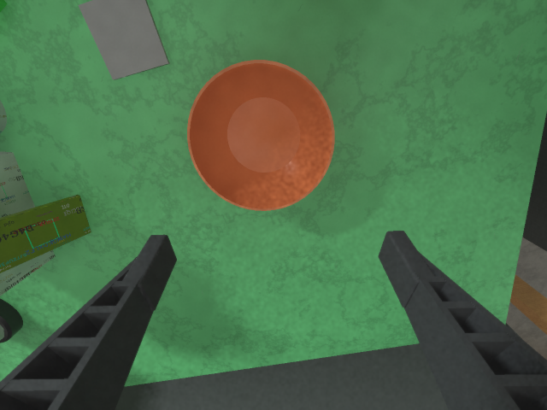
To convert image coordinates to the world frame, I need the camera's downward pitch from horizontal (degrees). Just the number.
65
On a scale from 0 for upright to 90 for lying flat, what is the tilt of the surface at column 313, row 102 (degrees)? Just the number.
26
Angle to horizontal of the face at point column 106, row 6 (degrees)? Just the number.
0
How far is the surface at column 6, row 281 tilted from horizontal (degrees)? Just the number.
90
